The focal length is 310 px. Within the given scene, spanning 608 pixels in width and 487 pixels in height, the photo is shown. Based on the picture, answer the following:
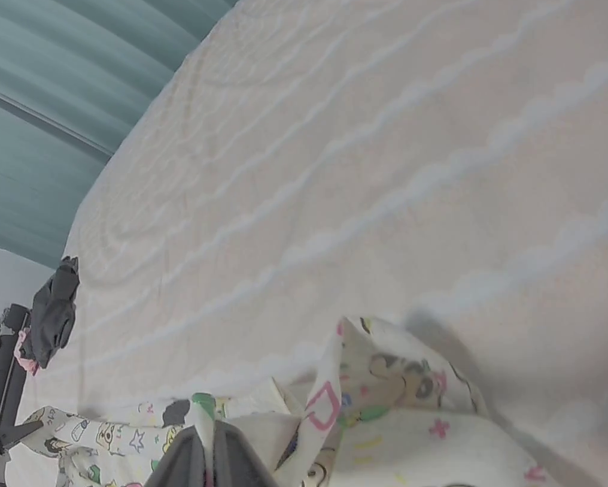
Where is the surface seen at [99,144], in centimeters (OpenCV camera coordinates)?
(-108.0, -57.7, 141.4)

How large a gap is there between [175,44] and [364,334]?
1472 mm

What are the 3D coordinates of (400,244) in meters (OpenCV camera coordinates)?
(0.060, 0.000, 0.199)

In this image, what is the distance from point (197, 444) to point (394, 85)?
285mm

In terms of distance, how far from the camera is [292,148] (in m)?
0.312

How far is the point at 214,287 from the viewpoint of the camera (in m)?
0.297

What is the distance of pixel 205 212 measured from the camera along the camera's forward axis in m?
0.373

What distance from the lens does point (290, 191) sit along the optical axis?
0.941ft

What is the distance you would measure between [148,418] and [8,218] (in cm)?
247.1

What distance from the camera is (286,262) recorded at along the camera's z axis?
252 mm

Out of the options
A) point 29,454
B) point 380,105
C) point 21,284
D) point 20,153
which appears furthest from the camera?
point 21,284

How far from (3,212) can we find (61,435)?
2306mm

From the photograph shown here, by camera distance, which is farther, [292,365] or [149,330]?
[149,330]

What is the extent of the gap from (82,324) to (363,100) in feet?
2.171

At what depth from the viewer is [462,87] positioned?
214 millimetres

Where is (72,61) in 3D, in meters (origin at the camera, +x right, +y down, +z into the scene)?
(-0.982, -0.885, 1.043)

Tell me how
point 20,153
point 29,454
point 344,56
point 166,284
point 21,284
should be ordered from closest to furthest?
1. point 344,56
2. point 166,284
3. point 29,454
4. point 20,153
5. point 21,284

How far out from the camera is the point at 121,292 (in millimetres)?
452

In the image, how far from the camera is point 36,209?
163.6 centimetres

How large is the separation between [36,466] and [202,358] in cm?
65.1

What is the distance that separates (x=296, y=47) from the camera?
0.404m

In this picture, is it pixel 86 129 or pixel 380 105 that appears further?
pixel 86 129

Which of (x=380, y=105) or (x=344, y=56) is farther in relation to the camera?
(x=344, y=56)
